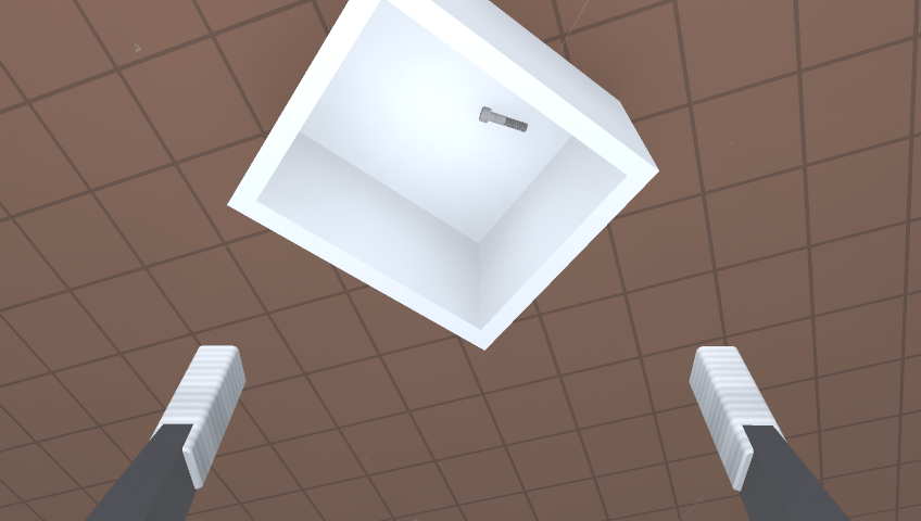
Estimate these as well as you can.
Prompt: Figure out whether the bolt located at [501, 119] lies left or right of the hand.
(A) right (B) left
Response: A

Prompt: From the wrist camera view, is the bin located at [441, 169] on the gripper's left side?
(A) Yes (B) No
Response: A

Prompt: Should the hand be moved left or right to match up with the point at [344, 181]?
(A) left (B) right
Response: A

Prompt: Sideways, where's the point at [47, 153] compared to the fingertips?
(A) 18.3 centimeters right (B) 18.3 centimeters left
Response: B

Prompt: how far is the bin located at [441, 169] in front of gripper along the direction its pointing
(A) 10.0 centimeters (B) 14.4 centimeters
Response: B

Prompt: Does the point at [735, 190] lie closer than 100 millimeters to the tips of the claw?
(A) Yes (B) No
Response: B

